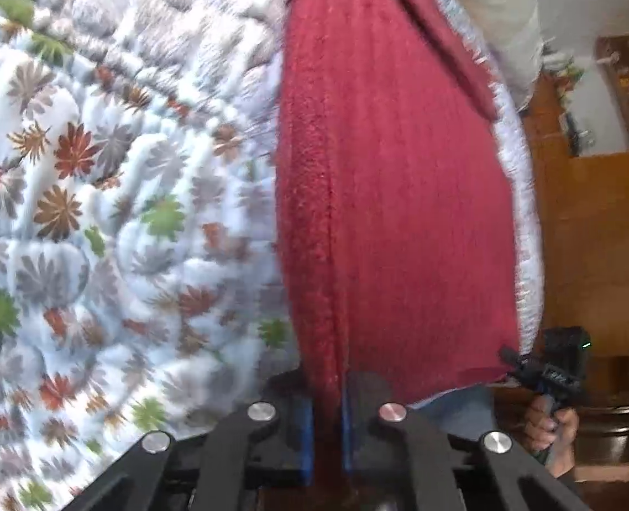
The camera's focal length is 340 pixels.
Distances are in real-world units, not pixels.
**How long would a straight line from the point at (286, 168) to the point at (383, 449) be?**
9.3 cm

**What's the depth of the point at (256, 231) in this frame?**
13.7 cm

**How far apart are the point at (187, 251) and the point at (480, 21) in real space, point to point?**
95.1 cm

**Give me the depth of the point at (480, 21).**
65.9 cm

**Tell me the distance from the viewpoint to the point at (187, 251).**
11.8 cm

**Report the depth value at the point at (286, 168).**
11.6 cm

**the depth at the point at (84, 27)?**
7.9 cm

